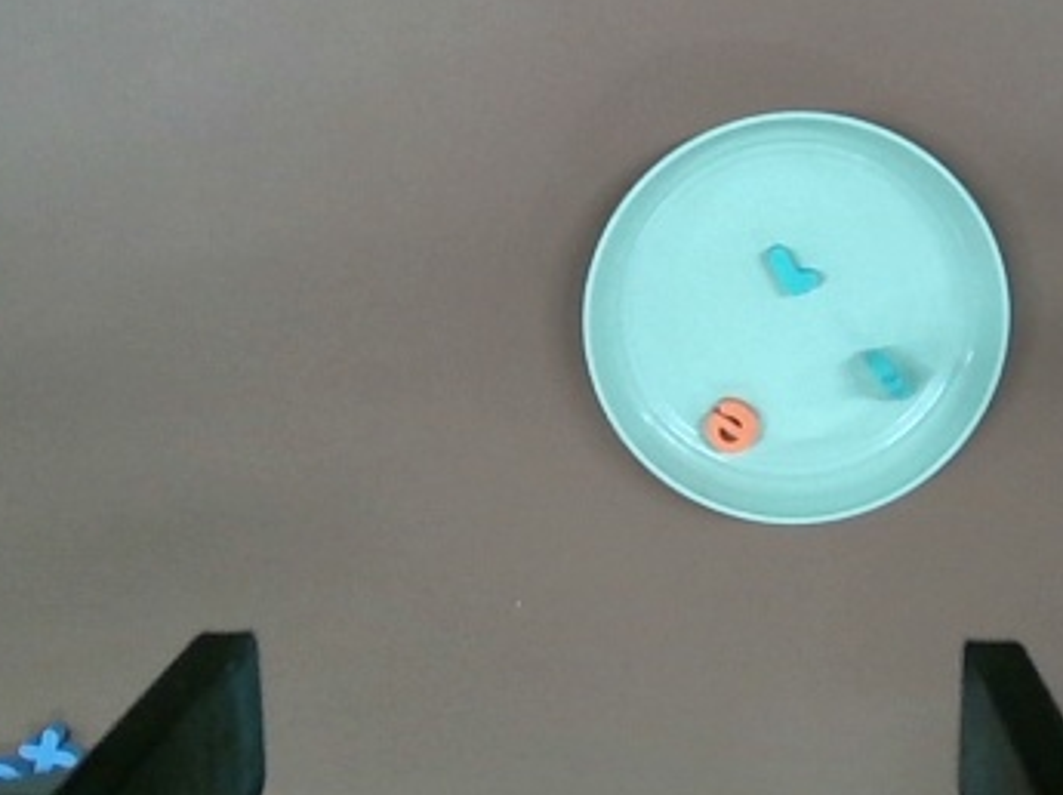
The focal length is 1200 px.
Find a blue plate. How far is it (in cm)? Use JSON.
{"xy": [799, 266], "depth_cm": 57.0}
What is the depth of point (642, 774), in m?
0.630
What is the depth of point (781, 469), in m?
0.586
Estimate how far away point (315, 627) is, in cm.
61.5
